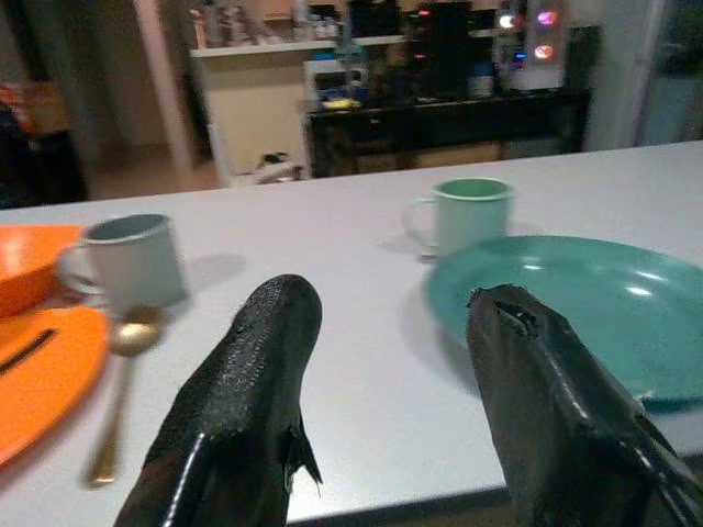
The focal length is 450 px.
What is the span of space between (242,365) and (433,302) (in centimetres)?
28.7

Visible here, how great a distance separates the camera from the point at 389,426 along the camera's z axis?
271 mm

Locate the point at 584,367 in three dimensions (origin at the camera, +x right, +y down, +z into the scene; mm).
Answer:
(33, 15, 65)

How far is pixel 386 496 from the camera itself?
9.00 inches

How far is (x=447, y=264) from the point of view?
1.308 ft

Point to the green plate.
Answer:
(582, 303)

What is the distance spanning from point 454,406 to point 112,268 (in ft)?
0.999

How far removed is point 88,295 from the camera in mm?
439

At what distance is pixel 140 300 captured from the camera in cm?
40.6

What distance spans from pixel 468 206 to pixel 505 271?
2.78 inches

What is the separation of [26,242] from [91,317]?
0.609ft

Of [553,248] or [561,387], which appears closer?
[561,387]

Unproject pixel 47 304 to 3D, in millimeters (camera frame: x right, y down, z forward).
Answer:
(-299, 37, 431)

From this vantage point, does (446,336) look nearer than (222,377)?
No

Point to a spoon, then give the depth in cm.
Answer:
[120,384], 32.1 cm

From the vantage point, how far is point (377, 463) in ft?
0.813

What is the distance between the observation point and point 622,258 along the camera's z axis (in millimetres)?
399

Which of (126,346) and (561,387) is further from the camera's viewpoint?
(126,346)

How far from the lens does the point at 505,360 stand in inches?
3.07
